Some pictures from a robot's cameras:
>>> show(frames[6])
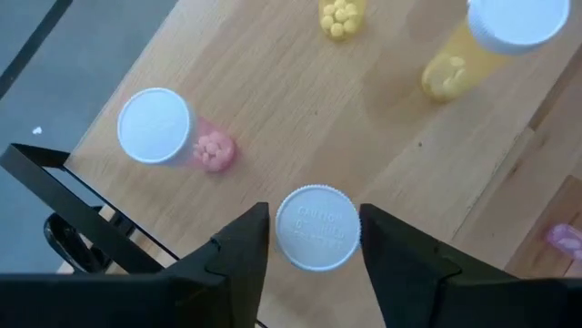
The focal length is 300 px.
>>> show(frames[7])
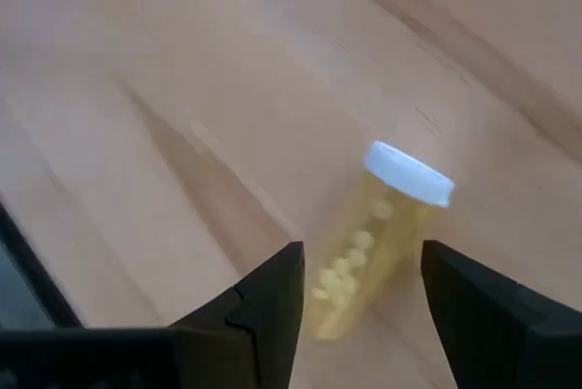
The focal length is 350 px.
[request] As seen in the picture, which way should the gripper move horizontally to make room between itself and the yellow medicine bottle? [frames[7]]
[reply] Left
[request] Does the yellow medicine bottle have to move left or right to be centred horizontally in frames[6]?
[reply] Left
